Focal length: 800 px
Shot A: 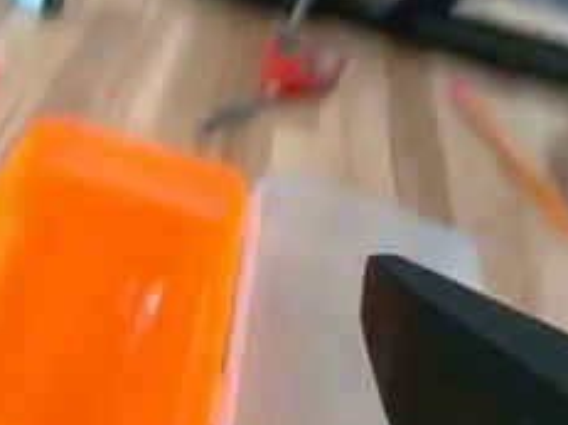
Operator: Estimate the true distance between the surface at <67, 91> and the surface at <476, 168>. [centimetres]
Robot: 31.1 centimetres
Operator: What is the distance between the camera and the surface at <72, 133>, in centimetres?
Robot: 47.5 centimetres
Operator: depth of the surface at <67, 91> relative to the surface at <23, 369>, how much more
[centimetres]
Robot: 18.5 centimetres
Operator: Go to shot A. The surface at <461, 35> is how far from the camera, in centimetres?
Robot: 79.9 centimetres
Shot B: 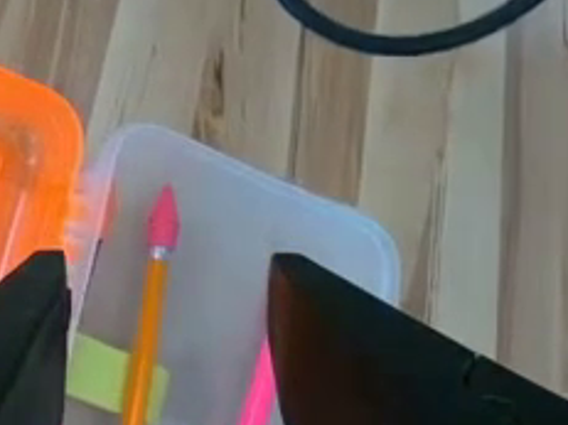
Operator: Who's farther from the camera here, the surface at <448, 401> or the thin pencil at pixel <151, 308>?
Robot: the thin pencil at pixel <151, 308>
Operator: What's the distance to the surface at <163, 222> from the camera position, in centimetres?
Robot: 29.8 centimetres
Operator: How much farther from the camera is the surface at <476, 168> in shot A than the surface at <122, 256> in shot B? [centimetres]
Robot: 34.5 centimetres
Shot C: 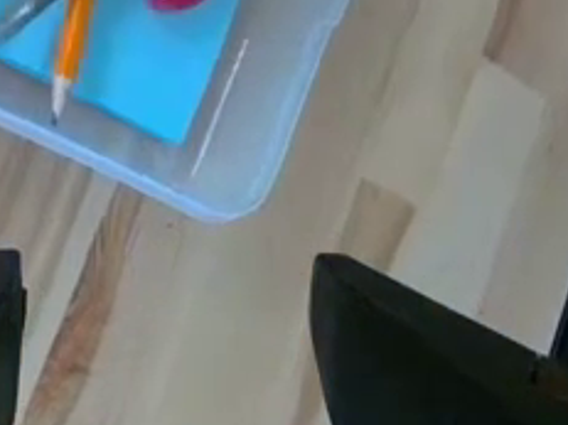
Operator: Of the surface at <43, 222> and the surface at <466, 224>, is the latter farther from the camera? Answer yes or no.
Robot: yes
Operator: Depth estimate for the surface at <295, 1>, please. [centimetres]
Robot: 28.1 centimetres
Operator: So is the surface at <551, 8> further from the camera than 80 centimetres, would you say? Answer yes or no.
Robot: no
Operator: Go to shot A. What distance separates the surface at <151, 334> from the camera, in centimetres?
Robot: 41.2 centimetres
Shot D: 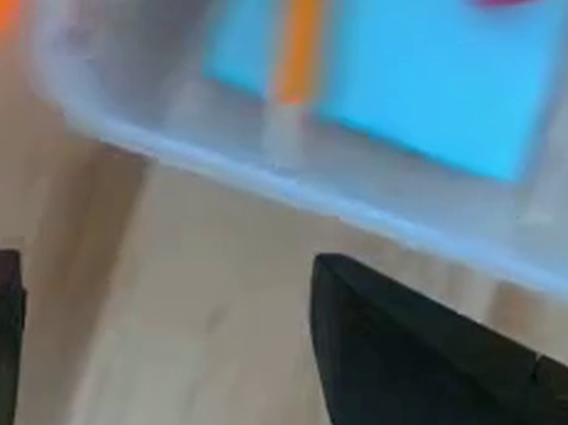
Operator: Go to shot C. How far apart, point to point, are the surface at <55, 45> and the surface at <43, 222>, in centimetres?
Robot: 5.6 centimetres
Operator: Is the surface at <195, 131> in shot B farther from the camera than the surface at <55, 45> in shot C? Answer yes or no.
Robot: yes
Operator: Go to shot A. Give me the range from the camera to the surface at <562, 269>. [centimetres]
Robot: 57.7 centimetres
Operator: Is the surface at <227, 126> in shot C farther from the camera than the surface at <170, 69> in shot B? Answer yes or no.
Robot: no
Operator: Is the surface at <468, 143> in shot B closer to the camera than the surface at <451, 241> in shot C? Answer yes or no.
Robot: no
